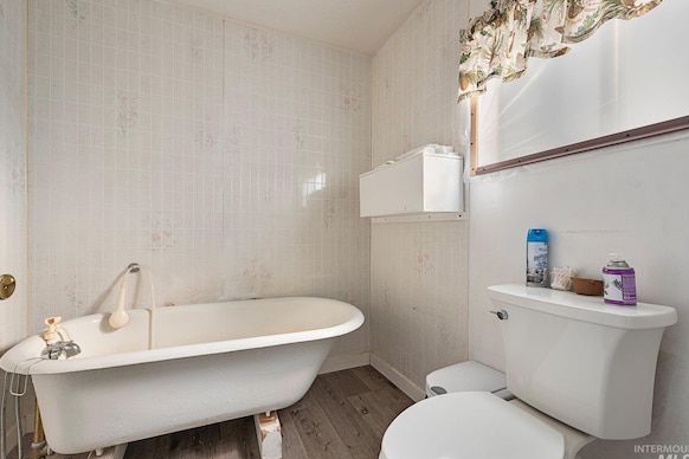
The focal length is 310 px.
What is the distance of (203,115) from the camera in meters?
2.03

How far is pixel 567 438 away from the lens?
887 millimetres

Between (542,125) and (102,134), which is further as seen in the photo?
(102,134)

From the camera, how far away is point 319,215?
2336 millimetres

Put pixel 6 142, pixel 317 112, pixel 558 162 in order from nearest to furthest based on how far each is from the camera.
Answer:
pixel 558 162, pixel 6 142, pixel 317 112

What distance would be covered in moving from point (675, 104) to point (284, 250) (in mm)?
1986

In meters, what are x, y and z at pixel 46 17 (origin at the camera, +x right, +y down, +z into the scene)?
(-1.64, -1.17, 1.70)

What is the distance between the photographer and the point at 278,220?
222 centimetres

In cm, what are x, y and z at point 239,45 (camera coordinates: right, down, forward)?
(-72, -126, 213)

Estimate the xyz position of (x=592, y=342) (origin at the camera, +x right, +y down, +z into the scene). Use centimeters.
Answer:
(68, 31, 85)

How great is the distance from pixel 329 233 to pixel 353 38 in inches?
56.6

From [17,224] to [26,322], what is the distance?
55 cm

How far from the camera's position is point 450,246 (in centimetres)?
170

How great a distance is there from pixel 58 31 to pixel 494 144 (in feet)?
7.95

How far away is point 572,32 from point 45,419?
2.32 meters

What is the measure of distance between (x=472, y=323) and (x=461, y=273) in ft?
0.83

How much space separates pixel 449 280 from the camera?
170cm

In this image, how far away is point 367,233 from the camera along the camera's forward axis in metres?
2.50

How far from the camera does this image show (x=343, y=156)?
7.93 feet

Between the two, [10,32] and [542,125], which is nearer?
[542,125]

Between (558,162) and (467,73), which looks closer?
(558,162)

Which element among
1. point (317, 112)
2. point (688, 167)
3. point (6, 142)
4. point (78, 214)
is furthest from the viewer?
point (317, 112)

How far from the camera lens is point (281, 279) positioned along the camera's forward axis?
222 cm
